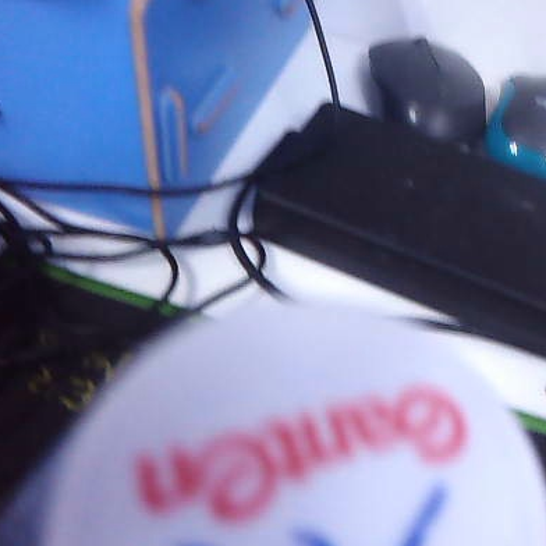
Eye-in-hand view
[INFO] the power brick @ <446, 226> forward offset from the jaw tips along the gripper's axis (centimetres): 17.1
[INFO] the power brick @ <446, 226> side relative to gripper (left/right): right
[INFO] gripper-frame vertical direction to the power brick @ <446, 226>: down
